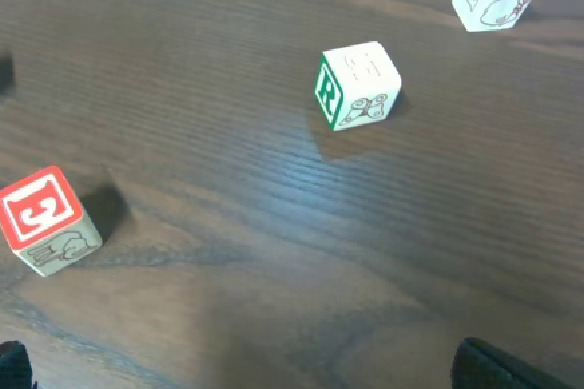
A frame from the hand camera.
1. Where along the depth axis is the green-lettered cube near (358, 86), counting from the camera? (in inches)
About 8.1 in.
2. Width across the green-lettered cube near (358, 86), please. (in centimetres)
It measures about 4.4 cm.
